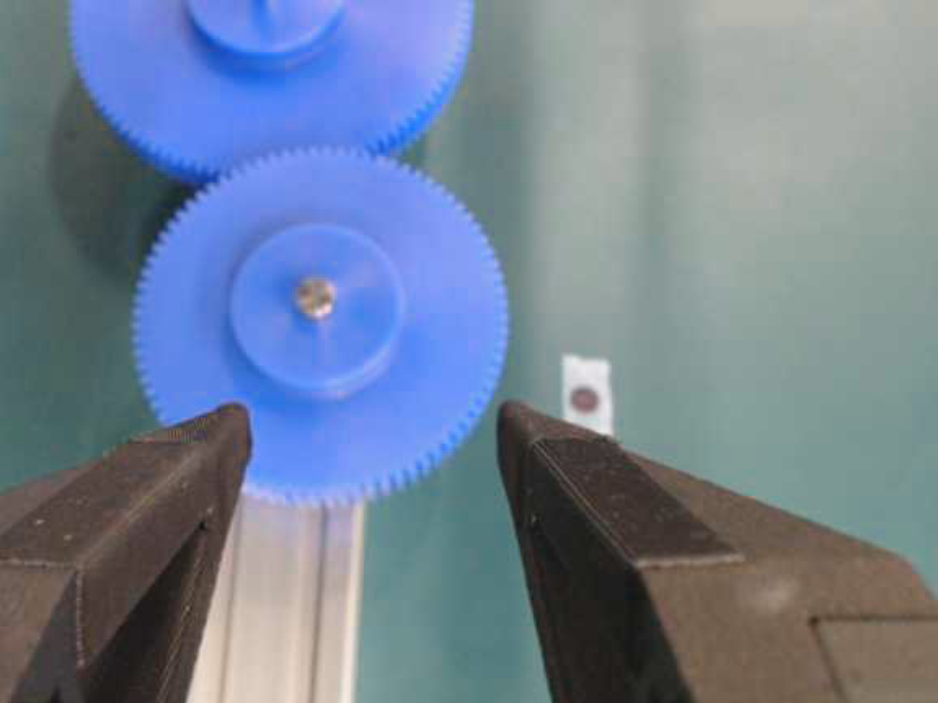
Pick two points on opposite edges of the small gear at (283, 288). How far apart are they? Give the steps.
Real size ≈ 12.1 cm
Edge pixels: (183, 208), (465, 436)
Size in pixels = sqrt((465 - 183)^2 + (436 - 208)^2) = 363 px
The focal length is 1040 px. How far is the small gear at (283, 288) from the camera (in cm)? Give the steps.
Distance = focal length * real size / size in pixels = 1040 * 12.1 / 363 = 34.7 cm
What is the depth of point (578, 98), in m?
0.43
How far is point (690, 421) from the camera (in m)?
0.38
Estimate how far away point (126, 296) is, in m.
0.41
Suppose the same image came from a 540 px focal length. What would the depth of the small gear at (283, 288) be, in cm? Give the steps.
Distance = focal length * real size / size in pixels = 540 * 12.1 / 363 = 18.0 cm
